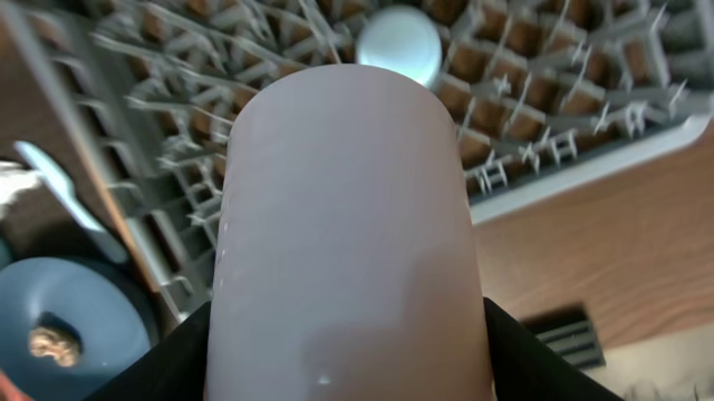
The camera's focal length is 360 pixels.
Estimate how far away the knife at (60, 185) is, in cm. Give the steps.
Physical span ≈ 17.1 cm
Edge pixels: (24, 142), (124, 261)
Span in pixels = sqrt((124 - 24)^2 + (261 - 142)^2) = 155 px
Depth = focal length * physical span / span in pixels = 360 * 17.1 / 155 = 39.7 cm
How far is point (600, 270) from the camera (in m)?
0.375
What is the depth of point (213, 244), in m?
0.395
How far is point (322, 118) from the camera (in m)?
0.080
